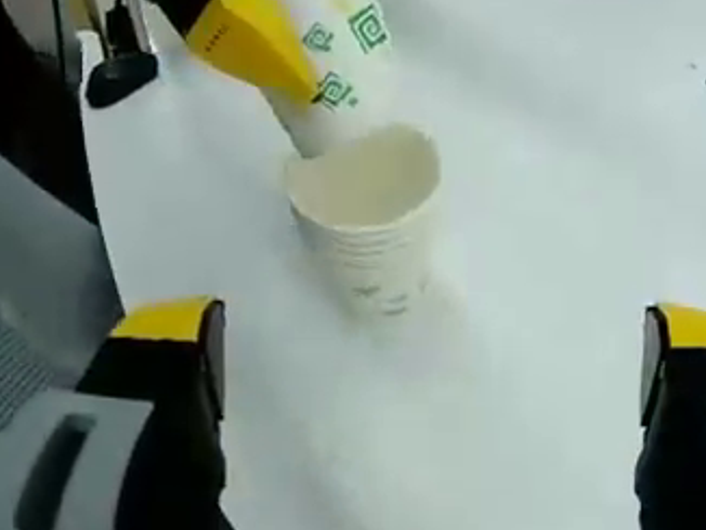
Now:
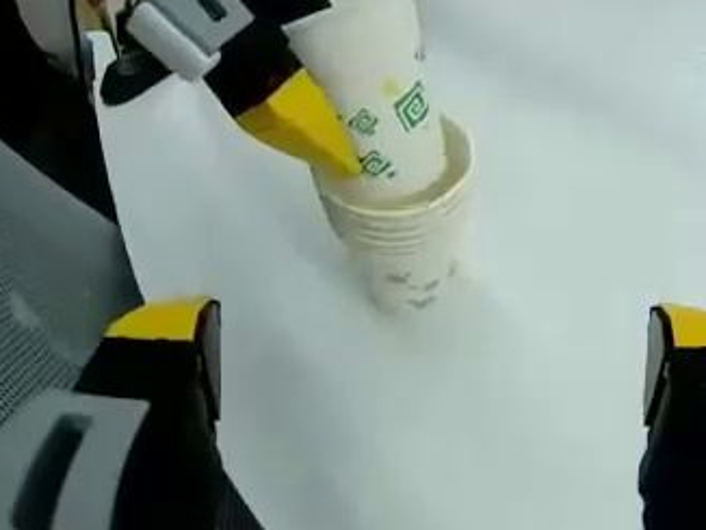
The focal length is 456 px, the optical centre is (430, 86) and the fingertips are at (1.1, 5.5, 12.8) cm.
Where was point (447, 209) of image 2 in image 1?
[417, 223]
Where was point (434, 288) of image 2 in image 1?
[405, 301]
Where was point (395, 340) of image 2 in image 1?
[368, 351]
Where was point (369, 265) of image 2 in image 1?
[341, 277]
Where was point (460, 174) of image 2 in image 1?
[429, 189]
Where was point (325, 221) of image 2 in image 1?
[299, 235]
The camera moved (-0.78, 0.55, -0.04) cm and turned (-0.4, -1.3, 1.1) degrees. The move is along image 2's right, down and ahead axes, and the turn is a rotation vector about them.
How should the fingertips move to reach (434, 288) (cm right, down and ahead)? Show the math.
Match in image 1: (405, 301)
Lens distortion: too large to triangulate
Estimated depth ≈ 24.0 cm
Right of the camera ≈ 0.2 cm
Down from the camera ≈ 11.5 cm
From the fingertips = (right, down, depth) − fingertips = (0.2, 11.5, 24.0) − (1.1, 5.5, 12.8) = (-0.9, 6.0, 11.2) cm
Between the fingers? no
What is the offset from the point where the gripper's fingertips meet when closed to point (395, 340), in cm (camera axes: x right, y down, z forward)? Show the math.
Match in image 1: (368, 351)
Lens distortion: too large to triangulate
Estimated depth ≈ 23.5 cm
Right of the camera ≈ -2.0 cm
Down from the camera ≈ 14.8 cm
From the fingertips = (right, down, depth) − fingertips = (-2.0, 14.8, 23.5) − (1.1, 5.5, 12.8) = (-3.1, 9.3, 10.7) cm
Between the fingers? no
